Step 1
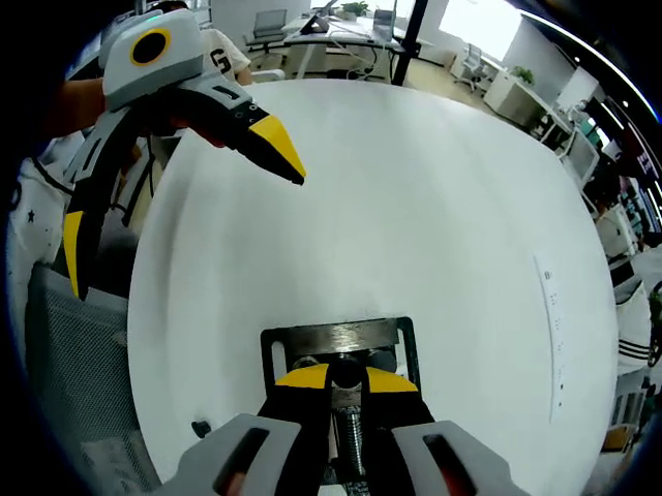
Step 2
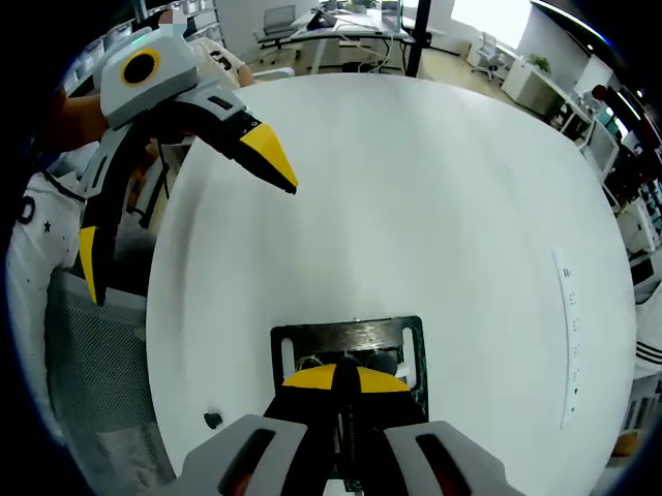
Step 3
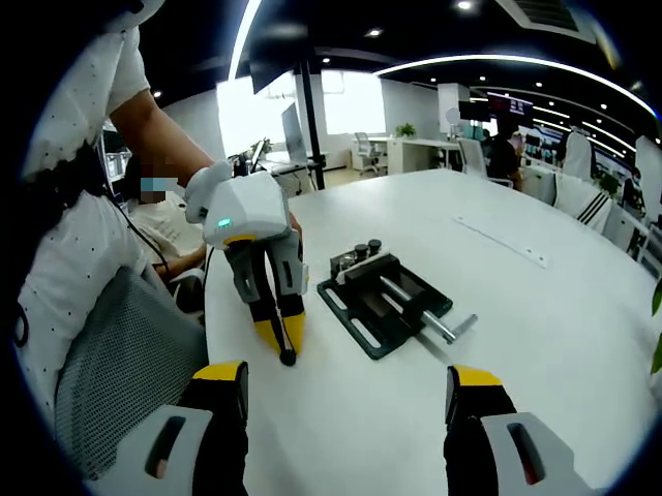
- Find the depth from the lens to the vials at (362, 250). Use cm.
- 29.9 cm
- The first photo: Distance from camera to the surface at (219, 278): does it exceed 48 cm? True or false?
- false
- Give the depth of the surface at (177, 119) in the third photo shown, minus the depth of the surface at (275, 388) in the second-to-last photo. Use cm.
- 243.1 cm
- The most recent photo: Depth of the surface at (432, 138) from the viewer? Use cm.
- 485.0 cm
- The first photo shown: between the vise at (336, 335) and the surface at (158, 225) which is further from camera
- the surface at (158, 225)
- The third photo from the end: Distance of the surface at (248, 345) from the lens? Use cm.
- 17.8 cm
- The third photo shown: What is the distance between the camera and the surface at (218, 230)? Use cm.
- 15.2 cm
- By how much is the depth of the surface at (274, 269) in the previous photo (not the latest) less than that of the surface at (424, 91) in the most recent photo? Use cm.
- 392.8 cm
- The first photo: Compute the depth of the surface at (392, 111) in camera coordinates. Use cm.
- 34.0 cm
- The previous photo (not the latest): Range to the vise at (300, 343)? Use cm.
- 14.8 cm
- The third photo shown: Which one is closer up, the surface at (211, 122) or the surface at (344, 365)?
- the surface at (344, 365)
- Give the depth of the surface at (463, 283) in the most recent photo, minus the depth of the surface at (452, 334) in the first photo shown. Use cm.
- 11.0 cm
